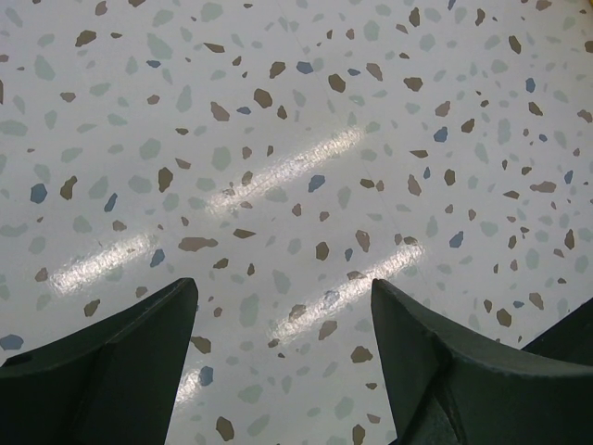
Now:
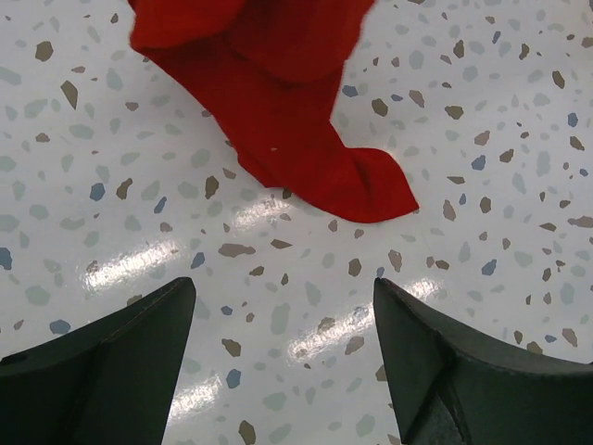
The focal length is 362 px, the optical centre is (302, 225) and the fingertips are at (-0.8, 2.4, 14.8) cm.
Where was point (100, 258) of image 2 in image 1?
[49, 264]
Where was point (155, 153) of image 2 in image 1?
[99, 147]
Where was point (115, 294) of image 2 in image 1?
[70, 301]
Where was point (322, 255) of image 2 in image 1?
[288, 241]
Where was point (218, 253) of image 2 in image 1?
[178, 248]
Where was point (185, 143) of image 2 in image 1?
[132, 134]
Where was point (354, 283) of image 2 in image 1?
[322, 267]
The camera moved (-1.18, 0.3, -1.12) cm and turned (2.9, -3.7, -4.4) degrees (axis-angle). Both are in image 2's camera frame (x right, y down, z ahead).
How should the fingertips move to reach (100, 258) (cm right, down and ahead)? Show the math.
Same point in image 1: (49, 264)
Lens distortion: small
With the camera's turn undone = (49, 264) rotated by (-2.9, 3.7, 4.4) degrees = (78, 263)
Disparity in x = 78 - 100 = -22 px
Pixels from centre = 78 - 302 = -224 px
Depth = (focal length * move right - pixels from centre * move ahead) / disparity = (362 * (-1.18) - (-224) * (-1.12)) / (-22) = (-427.16 - 250.88) / (-22) = -678.04 / (-22) = 30.8 cm
Right of the camera: about -17.4 cm
Down from the camera: about 2.8 cm
Offset = (right, down, depth) - fingertips = (-17.4, 2.8, 30.8) - (-0.8, 2.4, 14.8) = (-16.6, 0.4, 16.0) cm
Between the fingers? no
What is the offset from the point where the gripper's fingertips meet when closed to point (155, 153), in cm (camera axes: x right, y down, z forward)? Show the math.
Same point in image 1: (99, 147)
Lens distortion: small
With the camera's turn undone = (99, 147) rotated by (-2.9, 3.7, 4.4) degrees = (136, 154)
Disparity in x = 136 - 155 = -19 px
Pixels from centre = 136 - 302 = -166 px
Depth = (focal length * move right - pixels from centre * move ahead) / disparity = (362 * (-1.18) - (-166) * (-1.12)) / (-19) = (-427.16 - 185.92) / (-19) = -613.08 / (-19) = 32.3 cm
Right of the camera = (x - centre x) * depth / focal length = (155 - 302) * 32.3 / 362 = -13.1 cm
Down from the camera = (y - centre y) * depth / focal length = (153 - 225) * 32.3 / 362 = -6.4 cm
Offset = (right, down, depth) - fingertips = (-13.1, -6.4, 32.3) - (-0.8, 2.4, 14.8) = (-12.3, -8.8, 17.5) cm
Between the fingers? no
